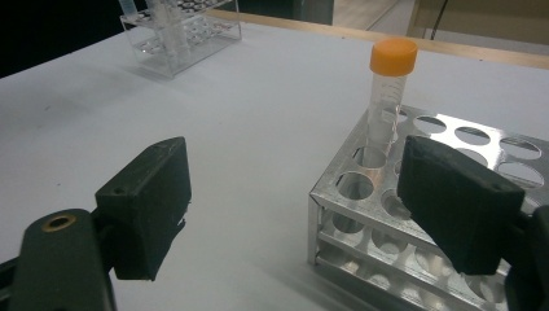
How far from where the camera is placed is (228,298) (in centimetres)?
17.7

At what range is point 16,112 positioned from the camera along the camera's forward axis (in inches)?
13.87

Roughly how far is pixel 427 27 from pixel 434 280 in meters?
1.551

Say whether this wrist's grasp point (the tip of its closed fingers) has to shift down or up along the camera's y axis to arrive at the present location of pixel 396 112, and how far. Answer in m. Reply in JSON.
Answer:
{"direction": "up", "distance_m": 0.030}

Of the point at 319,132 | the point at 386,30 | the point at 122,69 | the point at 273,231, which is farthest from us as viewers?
the point at 386,30

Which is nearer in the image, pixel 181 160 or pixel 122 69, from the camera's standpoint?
pixel 181 160

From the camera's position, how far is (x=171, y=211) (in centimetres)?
8.3

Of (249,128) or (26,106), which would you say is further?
(26,106)

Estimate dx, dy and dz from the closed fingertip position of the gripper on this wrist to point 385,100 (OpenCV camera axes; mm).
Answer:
(50, -35, 36)

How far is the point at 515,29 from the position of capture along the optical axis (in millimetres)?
1192

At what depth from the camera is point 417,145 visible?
0.090m

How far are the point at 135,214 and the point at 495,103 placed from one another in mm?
377

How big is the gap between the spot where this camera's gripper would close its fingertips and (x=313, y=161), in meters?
0.151

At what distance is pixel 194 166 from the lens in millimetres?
265

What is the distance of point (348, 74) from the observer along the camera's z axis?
0.377m

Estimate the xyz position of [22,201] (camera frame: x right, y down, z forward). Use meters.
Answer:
(-0.220, 0.040, 0.244)

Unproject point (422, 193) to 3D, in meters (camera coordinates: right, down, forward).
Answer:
(0.047, 0.012, 0.088)

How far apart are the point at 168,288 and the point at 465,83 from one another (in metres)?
0.386

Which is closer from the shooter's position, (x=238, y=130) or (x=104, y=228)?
(x=104, y=228)

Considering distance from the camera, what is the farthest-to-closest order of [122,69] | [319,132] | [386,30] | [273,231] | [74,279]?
[386,30] > [122,69] > [319,132] > [273,231] > [74,279]

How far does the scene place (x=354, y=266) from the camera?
6.86 inches

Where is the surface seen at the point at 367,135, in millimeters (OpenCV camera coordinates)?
(56, -12, 170)

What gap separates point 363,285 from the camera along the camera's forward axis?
0.584 ft

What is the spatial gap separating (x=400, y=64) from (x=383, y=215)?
0.233ft

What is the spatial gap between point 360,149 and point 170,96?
0.275 metres

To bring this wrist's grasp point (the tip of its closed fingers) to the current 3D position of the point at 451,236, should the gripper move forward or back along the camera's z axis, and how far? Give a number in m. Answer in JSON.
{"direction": "back", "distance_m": 0.035}

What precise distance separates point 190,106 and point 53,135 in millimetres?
153
